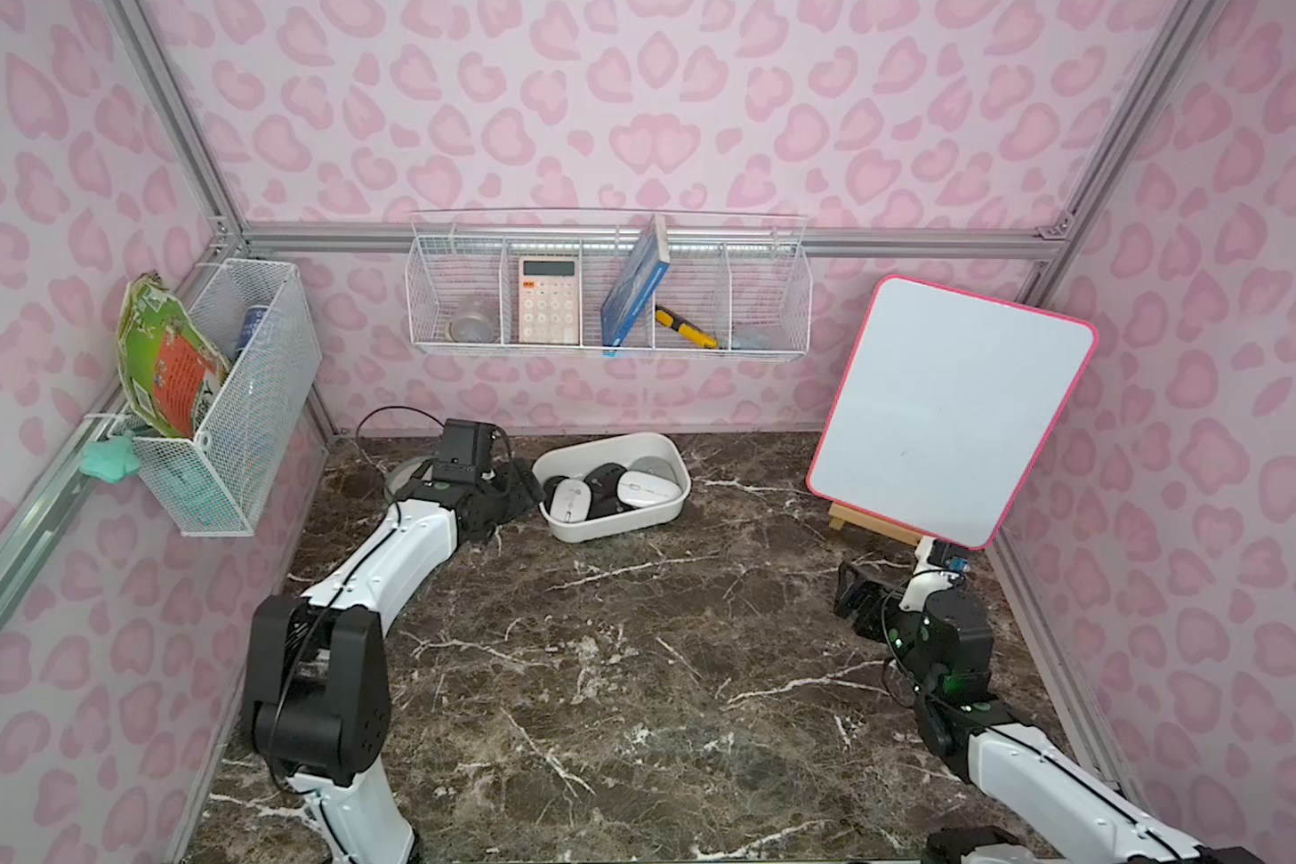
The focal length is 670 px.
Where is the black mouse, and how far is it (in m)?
(602, 480), 1.114 m
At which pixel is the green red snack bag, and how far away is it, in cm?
(171, 370), 76.4 cm
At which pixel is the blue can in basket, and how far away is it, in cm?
(253, 314), 89.5 cm
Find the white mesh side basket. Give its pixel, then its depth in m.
(221, 480), 0.744 m
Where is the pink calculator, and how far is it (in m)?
(548, 284), 0.962 m
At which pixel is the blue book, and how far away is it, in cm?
(637, 282), 90.7 cm
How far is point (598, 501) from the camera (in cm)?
110.3
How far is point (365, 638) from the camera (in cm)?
48.3
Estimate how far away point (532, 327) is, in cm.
97.2
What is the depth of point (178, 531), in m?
0.82
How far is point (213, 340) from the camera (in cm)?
82.7
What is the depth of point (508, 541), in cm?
108.0
